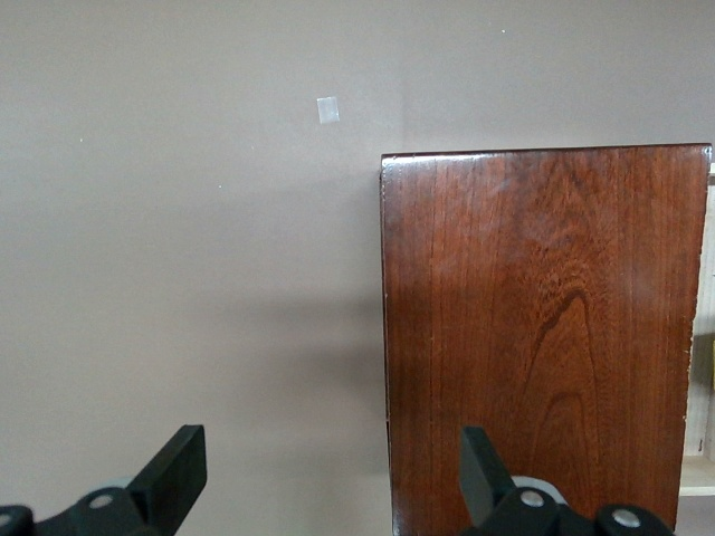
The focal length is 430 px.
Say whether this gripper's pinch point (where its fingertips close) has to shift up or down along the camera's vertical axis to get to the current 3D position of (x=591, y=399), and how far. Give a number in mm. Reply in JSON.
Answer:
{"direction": "down", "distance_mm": 46}

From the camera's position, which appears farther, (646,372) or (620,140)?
(620,140)

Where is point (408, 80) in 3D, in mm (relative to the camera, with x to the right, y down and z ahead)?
(57, -232, 521)

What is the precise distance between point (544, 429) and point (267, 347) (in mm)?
354

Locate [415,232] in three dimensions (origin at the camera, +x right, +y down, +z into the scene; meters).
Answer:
(0.043, -0.032, 0.344)

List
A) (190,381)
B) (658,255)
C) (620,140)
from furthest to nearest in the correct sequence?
(190,381)
(620,140)
(658,255)

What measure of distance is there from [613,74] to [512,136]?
139mm

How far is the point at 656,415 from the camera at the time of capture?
1.209 feet

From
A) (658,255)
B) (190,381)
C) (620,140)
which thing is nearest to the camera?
(658,255)

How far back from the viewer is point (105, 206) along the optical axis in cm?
55.2

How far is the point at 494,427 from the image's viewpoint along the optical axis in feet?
1.219

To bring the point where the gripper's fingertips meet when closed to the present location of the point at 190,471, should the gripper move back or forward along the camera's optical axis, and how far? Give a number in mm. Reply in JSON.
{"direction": "back", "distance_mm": 26}

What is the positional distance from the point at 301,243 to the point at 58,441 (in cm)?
45.0

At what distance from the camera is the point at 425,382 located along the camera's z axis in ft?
1.198

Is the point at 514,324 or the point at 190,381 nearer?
the point at 514,324

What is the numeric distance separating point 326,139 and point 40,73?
35.8cm

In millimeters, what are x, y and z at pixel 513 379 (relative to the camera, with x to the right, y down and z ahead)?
(129, 90, 364)

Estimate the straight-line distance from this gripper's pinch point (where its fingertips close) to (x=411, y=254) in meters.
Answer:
0.205

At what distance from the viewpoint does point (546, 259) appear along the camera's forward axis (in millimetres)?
347

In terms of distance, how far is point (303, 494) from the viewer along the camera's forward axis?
24.23 inches

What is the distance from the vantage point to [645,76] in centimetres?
51.6

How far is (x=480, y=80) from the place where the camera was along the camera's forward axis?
52.0 centimetres

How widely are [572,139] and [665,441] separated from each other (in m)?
0.349

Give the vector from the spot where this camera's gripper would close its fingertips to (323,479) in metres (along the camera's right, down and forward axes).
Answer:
(-0.043, 0.231, 0.447)

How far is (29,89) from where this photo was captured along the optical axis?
1.736 ft

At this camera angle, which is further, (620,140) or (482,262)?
(620,140)

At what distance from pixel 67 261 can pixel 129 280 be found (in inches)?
3.31
